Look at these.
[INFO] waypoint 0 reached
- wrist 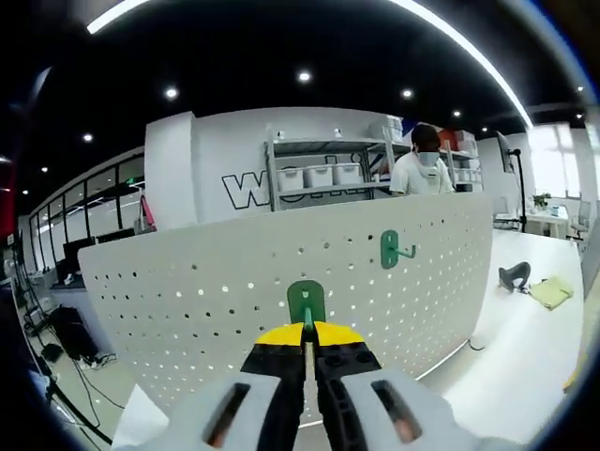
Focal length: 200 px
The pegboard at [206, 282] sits 0.17 m from the camera.
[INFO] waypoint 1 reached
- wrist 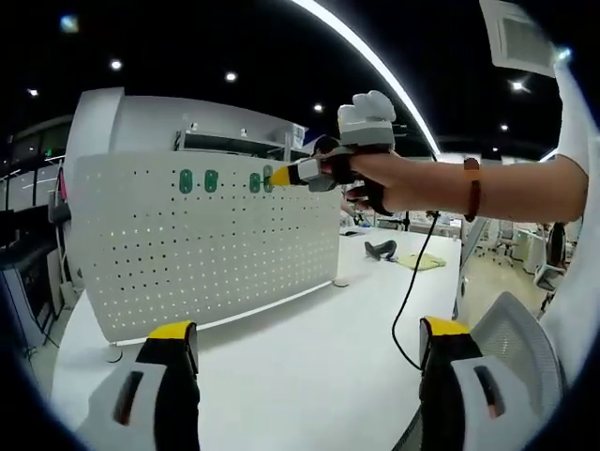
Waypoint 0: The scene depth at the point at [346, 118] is 2.77 m.
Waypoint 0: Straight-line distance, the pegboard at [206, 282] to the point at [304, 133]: 2.83 m.
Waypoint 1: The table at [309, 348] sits 0.34 m from the camera.
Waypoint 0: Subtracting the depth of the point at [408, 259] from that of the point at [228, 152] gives 2.14 m.
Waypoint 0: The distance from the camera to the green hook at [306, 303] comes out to 0.12 m.
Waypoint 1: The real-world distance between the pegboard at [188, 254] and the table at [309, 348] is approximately 0.30 m.
